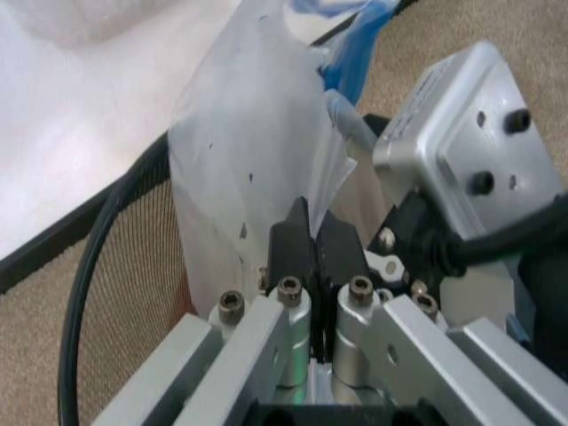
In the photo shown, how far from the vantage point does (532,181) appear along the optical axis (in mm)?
102

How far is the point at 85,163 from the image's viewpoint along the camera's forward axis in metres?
0.382

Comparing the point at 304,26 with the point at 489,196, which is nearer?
the point at 489,196

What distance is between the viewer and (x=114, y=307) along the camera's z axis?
1.437ft

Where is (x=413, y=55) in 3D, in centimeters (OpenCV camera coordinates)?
(23.6, -21.3, 52.1)

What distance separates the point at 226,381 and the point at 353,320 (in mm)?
42

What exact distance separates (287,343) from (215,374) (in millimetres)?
27

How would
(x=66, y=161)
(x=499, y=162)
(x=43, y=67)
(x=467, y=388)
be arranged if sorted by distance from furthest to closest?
(x=66, y=161) > (x=43, y=67) > (x=499, y=162) > (x=467, y=388)

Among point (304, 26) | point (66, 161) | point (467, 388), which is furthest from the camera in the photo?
point (304, 26)

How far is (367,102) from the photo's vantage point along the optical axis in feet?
1.659

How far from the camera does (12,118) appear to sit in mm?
296

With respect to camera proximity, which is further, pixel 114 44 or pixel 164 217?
pixel 164 217

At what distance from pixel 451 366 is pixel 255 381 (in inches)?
1.73

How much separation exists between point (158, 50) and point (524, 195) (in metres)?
0.357

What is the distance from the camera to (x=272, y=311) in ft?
0.260

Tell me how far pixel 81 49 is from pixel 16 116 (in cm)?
9.0

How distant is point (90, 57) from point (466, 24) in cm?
60.2

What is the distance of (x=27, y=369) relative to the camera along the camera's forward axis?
422 millimetres

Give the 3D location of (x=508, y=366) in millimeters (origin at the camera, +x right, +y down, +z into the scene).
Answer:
(51, 26, 65)

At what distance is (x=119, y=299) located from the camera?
44.1cm

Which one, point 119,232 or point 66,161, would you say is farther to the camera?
point 119,232

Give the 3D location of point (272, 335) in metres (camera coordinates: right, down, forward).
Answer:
(-0.003, 0.024, 0.076)

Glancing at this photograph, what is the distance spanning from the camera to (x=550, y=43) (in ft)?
1.647
